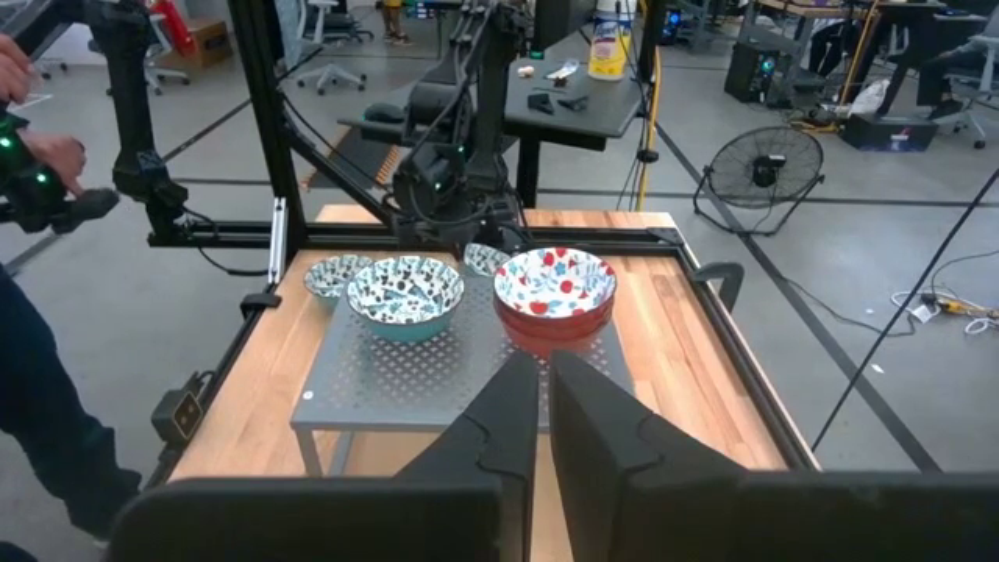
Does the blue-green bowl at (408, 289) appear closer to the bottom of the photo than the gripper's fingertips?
No.
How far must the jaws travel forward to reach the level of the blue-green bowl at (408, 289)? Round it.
Along the gripper's pointing direction, the blue-green bowl at (408, 289) lies ahead of the fingertips by 41 cm.
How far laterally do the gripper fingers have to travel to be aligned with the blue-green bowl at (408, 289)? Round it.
The lateral move that lines the hand up with the blue-green bowl at (408, 289) is 10 cm left.
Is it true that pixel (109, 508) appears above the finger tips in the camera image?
No.
